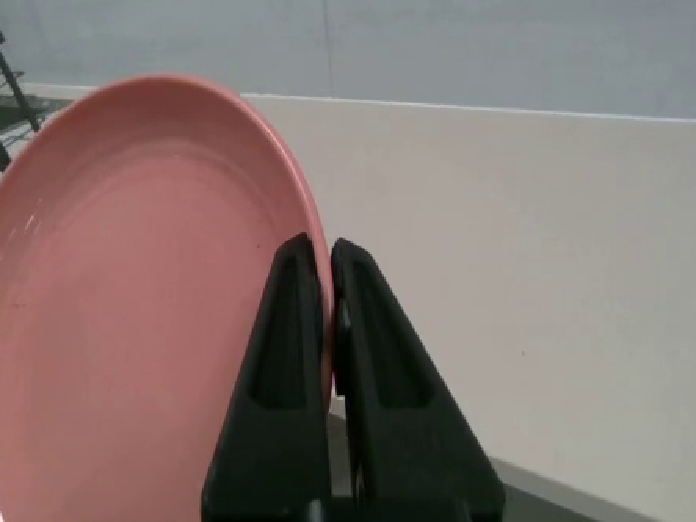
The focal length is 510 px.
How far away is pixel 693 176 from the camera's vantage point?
1.867 ft

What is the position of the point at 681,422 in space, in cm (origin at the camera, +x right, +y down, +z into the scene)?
(19.6, 9.6, 32.7)

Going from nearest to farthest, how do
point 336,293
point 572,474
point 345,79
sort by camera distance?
point 336,293
point 572,474
point 345,79

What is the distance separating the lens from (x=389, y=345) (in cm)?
9.4

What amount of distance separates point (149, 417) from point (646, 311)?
0.384 metres

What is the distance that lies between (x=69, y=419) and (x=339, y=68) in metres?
0.829

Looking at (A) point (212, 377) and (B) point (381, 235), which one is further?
(B) point (381, 235)

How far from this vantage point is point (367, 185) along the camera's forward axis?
2.018 ft

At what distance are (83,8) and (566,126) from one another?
1020mm

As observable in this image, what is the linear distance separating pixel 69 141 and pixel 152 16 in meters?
1.010

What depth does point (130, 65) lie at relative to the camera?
1.110 meters

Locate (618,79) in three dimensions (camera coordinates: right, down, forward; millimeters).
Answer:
(352, -239, 720)

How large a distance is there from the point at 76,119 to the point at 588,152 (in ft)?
1.993

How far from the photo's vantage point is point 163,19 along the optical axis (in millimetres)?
999

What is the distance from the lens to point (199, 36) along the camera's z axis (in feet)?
3.218

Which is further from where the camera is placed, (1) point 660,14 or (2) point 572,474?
(1) point 660,14

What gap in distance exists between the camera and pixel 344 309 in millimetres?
100

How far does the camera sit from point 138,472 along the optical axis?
143mm

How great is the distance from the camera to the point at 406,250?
496 millimetres

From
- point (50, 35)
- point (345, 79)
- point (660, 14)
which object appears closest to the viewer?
point (660, 14)

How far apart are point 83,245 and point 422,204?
0.436 m

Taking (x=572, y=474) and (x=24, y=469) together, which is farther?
(x=572, y=474)

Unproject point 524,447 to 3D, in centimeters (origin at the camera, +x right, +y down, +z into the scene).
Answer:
(10.4, 11.2, 31.8)
